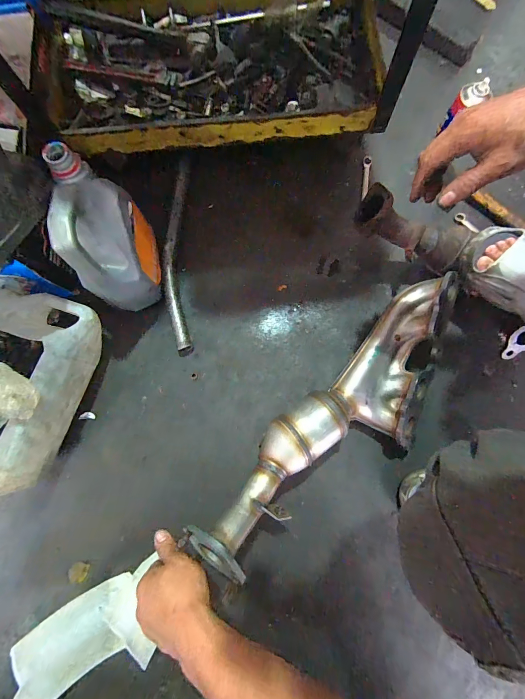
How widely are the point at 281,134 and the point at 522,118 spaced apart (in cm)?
47.9

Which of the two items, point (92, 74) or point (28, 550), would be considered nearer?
point (28, 550)

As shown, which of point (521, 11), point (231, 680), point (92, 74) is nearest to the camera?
point (231, 680)

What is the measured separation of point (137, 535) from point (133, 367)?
323mm

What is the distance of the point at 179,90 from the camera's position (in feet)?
2.241

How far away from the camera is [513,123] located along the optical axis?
298 millimetres

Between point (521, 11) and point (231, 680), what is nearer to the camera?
point (231, 680)

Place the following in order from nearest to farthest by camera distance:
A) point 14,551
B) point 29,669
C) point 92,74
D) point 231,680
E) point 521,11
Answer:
point 231,680, point 29,669, point 14,551, point 92,74, point 521,11

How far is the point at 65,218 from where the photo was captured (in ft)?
1.430

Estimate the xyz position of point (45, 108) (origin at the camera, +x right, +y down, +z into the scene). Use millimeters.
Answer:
(-407, -453, 583)

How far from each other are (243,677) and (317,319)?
567 mm

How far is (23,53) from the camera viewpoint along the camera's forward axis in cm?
69.6

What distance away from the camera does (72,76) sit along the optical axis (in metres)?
0.668

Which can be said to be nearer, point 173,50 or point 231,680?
point 231,680

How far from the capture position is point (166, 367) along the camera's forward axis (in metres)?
0.656

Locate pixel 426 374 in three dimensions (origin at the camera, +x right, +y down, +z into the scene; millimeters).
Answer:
(320, 49, 604)

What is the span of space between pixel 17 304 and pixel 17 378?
16.1 centimetres

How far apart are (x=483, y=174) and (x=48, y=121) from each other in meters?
0.731

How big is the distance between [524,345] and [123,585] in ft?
2.944

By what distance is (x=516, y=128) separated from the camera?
29.8 centimetres

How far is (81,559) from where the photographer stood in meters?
0.605

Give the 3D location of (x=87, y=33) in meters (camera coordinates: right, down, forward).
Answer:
(-0.395, -0.715, 0.701)

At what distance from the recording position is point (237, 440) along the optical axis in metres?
0.622
